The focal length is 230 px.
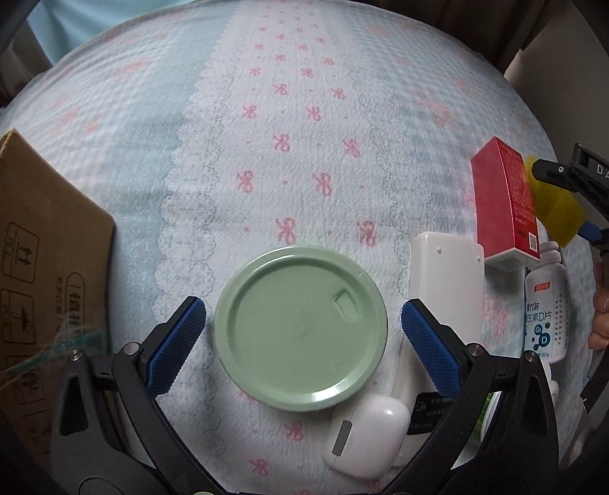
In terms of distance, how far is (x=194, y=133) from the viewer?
0.15 meters

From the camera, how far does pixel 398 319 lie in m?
0.12

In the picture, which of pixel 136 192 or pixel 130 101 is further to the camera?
pixel 130 101

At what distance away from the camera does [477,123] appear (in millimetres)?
206

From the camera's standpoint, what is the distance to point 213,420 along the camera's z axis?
0.307 ft

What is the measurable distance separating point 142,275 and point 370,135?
0.19 meters

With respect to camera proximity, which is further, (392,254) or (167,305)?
(392,254)

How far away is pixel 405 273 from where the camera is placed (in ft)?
0.43

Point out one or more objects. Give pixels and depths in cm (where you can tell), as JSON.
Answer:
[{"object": "tape roll", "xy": [558, 213]}, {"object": "white earbud case", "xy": [365, 438]}, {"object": "white bottle", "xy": [544, 308]}, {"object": "white remote", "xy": [445, 289], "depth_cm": 12.6}, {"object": "red carton", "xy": [502, 198]}, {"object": "cardboard box", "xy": [46, 248]}]

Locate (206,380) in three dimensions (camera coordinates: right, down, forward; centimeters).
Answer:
(-5.2, 7.7, 10.2)

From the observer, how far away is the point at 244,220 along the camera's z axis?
13.1 cm

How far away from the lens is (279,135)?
0.514 feet

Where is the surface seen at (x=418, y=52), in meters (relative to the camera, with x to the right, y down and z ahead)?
(0.190, -0.303, 0.256)

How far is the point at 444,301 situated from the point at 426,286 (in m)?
0.02

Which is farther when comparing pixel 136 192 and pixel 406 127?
pixel 406 127

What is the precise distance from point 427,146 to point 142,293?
0.24 meters

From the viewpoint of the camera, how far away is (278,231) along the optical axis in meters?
0.13

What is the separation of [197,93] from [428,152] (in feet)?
0.69
